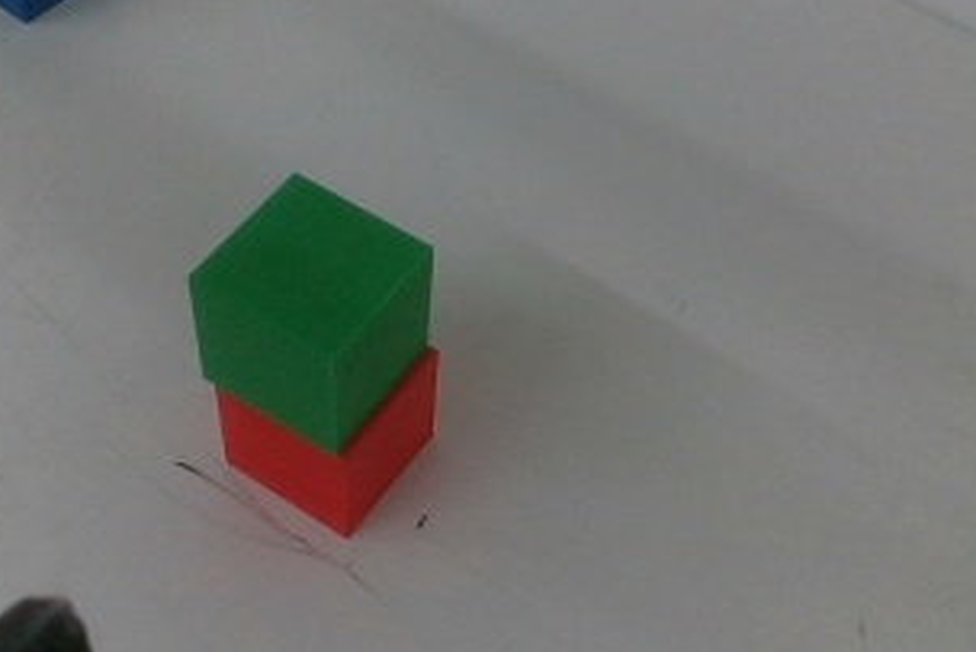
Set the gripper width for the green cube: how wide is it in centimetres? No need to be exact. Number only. 7
